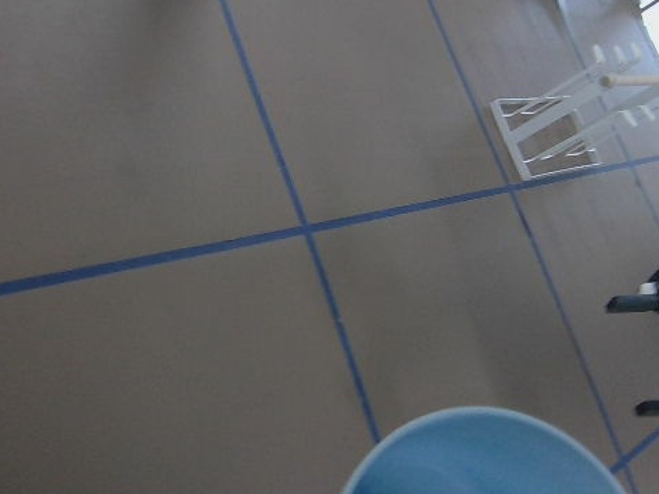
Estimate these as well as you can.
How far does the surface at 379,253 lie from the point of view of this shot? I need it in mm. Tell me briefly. The surface at 379,253 sits about 742 mm away.
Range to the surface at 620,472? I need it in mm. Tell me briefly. Looks like 871 mm.
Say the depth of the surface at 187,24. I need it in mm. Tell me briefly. About 685 mm from the camera.
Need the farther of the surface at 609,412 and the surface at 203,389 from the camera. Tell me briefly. It's the surface at 609,412.
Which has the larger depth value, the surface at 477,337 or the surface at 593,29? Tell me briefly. That's the surface at 593,29.
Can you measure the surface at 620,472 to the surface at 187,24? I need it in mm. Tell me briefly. 773 mm or so.
